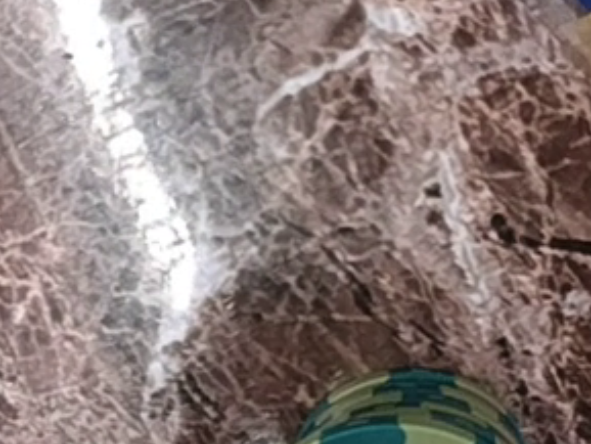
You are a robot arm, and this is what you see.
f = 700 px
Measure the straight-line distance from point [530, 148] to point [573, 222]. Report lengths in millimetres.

13 mm.

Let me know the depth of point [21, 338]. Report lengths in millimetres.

114 mm.

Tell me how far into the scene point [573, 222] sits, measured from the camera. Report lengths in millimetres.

100 mm.

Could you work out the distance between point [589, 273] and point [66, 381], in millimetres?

88 mm.

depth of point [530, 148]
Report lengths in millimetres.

98 mm.

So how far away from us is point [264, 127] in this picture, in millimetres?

102 mm.

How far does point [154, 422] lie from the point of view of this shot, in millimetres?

114 mm.

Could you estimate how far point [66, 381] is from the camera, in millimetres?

114 mm.

